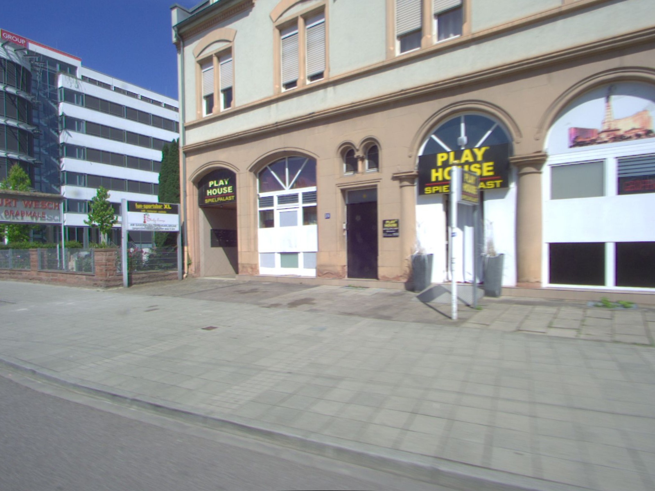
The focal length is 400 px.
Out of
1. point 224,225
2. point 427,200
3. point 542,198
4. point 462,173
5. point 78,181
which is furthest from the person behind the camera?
point 78,181

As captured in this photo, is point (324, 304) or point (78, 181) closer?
point (324, 304)

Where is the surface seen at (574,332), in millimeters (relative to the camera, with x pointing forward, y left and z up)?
(6004, -3691, -1247)

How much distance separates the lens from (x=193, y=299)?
10085 millimetres

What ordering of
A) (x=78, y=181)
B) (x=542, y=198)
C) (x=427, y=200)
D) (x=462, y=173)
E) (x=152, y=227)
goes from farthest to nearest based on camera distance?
1. (x=78, y=181)
2. (x=152, y=227)
3. (x=462, y=173)
4. (x=542, y=198)
5. (x=427, y=200)

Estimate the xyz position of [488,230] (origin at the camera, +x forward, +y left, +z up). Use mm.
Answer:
(9358, -3728, 332)

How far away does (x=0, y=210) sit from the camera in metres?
22.8

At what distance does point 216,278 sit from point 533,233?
33.8ft

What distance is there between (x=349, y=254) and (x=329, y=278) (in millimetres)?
905

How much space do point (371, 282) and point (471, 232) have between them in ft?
9.30

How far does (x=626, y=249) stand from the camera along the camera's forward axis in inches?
310

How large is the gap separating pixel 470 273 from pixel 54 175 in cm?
5243

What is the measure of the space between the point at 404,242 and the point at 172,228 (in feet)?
33.0

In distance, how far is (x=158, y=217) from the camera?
15.1m

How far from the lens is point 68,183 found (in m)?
47.4

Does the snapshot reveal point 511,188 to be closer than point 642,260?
No

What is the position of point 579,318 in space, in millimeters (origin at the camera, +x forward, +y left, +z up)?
(6728, -4201, -1185)

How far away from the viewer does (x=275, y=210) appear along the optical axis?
13409mm

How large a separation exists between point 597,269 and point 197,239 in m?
13.5

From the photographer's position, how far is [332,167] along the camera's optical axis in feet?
39.6

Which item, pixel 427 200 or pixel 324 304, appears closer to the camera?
pixel 427 200

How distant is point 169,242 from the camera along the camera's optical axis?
15.5m

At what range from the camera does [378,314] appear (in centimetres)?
767
